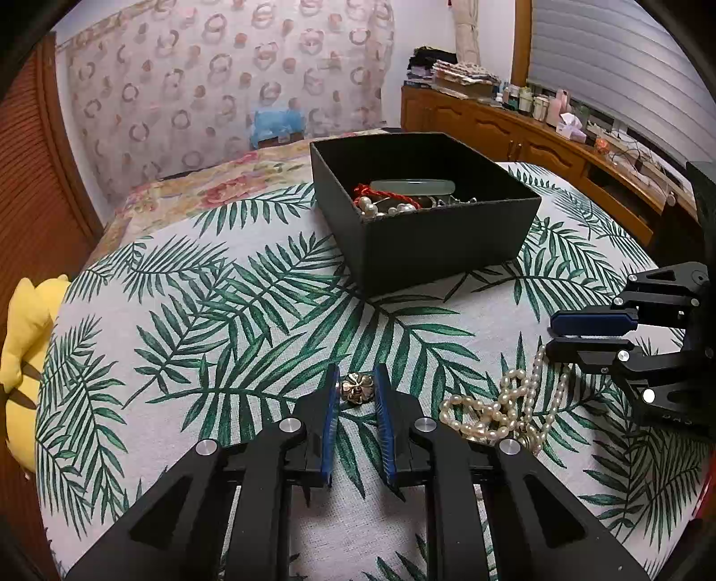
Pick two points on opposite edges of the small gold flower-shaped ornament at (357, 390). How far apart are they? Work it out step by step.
Real size ≈ 1.6 cm
Edge pixels: (355, 373), (359, 405)
Size in the image = √((359 − 355)² + (405 − 373)²) = 32 px
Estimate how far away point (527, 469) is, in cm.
5.5
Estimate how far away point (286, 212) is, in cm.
22.6
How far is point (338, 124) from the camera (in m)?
1.713
